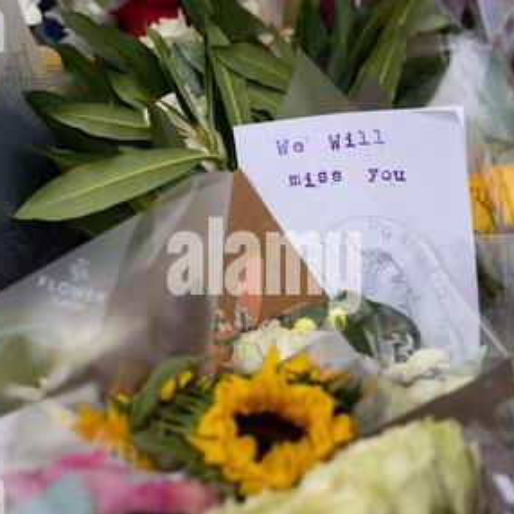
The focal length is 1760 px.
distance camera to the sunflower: 987 mm.
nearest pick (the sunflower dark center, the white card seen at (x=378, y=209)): The sunflower dark center.
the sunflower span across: 90 mm.
